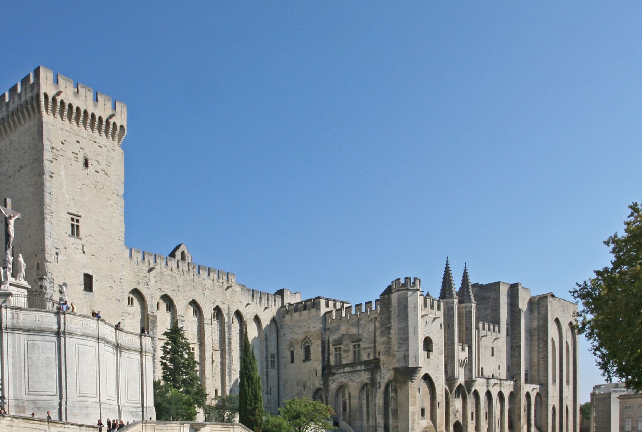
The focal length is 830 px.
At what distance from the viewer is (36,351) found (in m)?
27.0

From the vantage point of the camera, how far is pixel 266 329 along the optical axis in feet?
191

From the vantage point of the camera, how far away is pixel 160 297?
48.3 meters

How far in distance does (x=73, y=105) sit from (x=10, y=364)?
60.2ft

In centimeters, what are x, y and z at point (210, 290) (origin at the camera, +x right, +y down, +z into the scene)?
(-703, 473, 5219)

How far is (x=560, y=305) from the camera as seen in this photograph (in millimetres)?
68842

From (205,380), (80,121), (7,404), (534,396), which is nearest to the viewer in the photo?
(7,404)

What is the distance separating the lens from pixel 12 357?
86.8ft

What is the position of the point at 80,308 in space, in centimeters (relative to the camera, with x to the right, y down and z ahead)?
(-1144, 438, 3903)

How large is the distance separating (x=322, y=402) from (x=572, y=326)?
21002 millimetres

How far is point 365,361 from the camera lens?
54.4 metres

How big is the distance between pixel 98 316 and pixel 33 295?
24.7 ft

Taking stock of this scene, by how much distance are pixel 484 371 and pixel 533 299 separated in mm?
9553

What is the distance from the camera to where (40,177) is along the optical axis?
39205 mm

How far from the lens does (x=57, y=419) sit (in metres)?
26.8

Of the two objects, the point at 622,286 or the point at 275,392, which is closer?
the point at 622,286

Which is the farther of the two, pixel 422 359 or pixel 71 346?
pixel 422 359

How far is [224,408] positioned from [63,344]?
802 inches

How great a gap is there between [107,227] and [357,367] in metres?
20.5

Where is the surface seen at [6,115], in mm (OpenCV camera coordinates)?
(-16109, -5131, 41635)

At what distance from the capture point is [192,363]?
43934 mm

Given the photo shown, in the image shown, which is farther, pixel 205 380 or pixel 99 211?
pixel 205 380

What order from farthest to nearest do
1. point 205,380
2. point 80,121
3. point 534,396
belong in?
1. point 534,396
2. point 205,380
3. point 80,121
